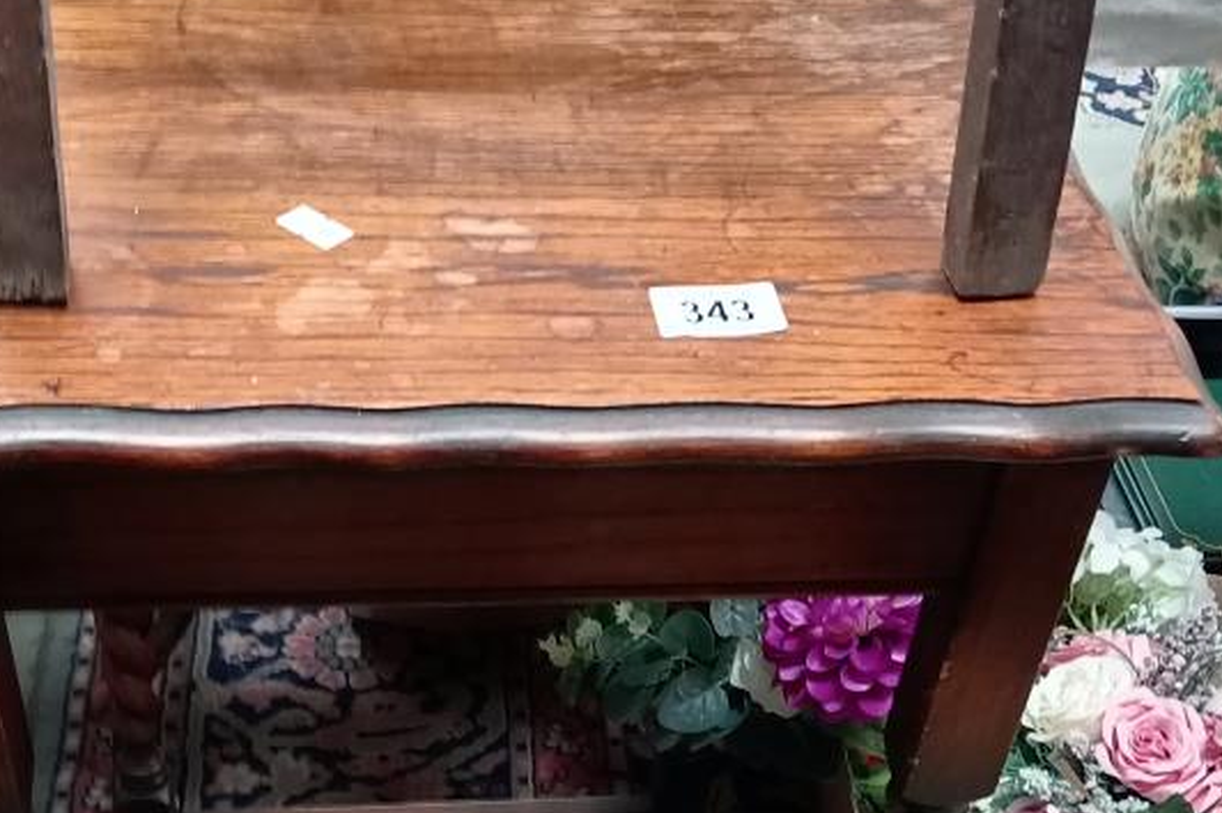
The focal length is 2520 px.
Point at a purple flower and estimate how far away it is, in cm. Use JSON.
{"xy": [839, 653], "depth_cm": 158.5}
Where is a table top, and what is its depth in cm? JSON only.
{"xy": [451, 177], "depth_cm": 105.4}
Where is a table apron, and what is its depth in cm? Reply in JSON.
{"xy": [458, 536], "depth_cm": 102.4}
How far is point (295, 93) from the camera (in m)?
1.100
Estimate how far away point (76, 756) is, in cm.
189.9
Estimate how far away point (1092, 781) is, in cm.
158.5
